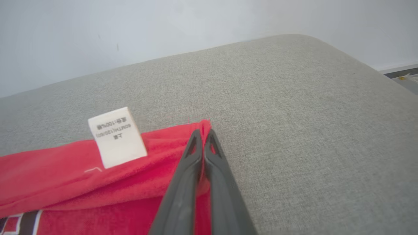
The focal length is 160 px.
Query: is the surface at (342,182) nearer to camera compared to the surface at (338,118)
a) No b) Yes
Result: b
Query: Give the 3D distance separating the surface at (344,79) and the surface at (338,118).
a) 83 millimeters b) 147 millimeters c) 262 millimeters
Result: a
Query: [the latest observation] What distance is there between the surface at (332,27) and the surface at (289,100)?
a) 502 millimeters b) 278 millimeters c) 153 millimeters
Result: a
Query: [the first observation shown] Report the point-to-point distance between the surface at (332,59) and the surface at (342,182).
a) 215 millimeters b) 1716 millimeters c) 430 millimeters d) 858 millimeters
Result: a
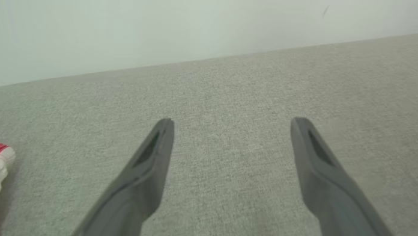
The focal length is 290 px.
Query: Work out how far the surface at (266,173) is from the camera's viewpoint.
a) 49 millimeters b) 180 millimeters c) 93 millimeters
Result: b
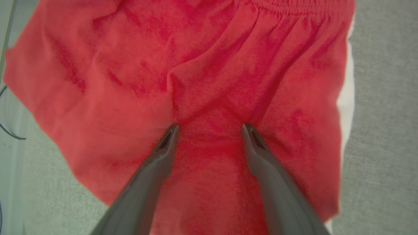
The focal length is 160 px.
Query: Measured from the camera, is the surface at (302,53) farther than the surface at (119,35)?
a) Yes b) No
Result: b
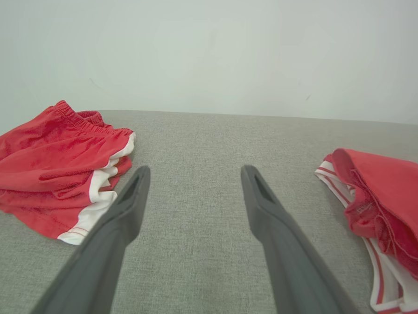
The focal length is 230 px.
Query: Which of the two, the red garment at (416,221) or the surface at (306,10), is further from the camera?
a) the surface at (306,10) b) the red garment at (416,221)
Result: a
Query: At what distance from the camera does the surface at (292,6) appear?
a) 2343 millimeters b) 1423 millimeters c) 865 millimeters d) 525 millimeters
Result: d
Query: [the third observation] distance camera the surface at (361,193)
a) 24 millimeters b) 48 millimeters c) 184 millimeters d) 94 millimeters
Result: d
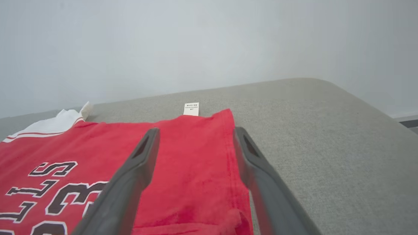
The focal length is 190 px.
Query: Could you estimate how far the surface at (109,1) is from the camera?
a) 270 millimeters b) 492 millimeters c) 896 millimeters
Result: b
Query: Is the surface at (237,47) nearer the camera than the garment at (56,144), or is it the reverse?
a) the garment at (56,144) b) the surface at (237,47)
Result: a
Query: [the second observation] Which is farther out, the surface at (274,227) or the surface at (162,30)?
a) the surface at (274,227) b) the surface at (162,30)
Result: b
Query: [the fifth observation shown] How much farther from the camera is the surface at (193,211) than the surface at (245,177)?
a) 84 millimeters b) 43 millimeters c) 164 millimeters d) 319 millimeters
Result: a
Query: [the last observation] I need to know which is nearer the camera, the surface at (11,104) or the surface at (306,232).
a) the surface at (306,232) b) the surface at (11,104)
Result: a
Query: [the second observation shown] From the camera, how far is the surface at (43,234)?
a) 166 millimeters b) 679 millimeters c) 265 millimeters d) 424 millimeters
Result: a
